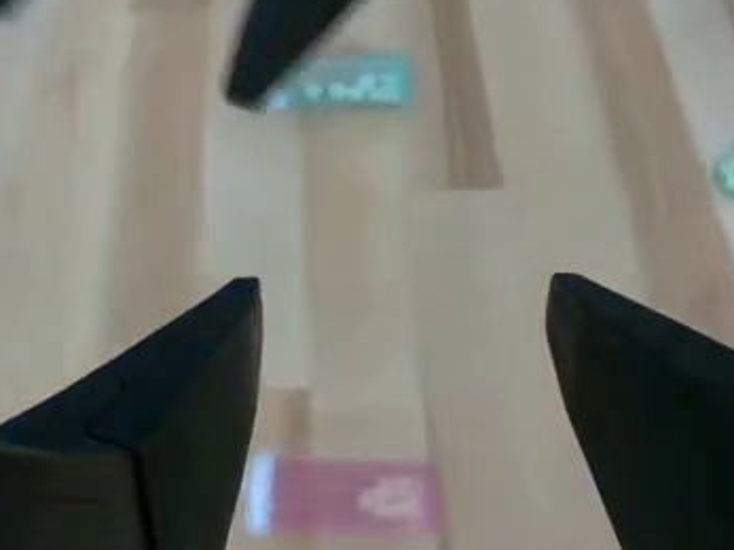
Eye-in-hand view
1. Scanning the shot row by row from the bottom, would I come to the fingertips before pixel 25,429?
no
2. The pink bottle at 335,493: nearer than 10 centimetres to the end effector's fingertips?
no
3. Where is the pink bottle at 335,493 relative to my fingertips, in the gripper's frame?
left 1.3 centimetres; down 13.0 centimetres; forward 9.5 centimetres
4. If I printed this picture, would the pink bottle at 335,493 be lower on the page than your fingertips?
yes
